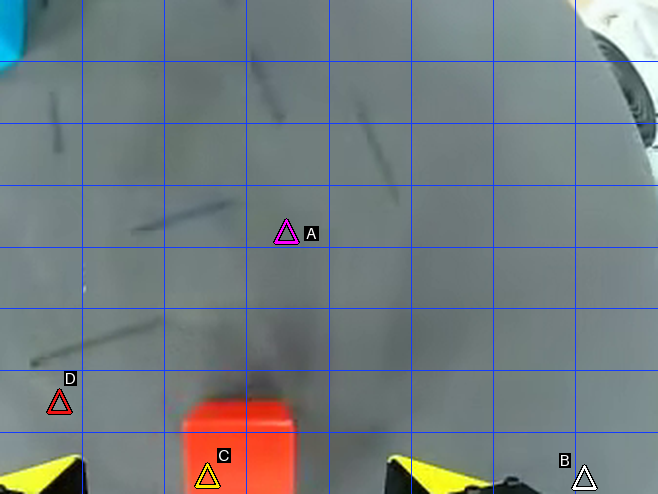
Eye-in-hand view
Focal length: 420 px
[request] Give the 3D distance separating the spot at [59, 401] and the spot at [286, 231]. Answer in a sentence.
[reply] That's roughly 4.1 in.
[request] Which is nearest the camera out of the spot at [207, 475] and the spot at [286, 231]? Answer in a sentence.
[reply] The spot at [207, 475] sits closer.
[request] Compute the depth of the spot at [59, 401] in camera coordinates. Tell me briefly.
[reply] 4.6 in.
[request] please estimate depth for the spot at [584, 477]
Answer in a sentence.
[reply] The spot at [584, 477] sits about 5.9 in away.
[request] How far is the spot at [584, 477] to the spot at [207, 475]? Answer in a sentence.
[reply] I'd say 6.9 in.
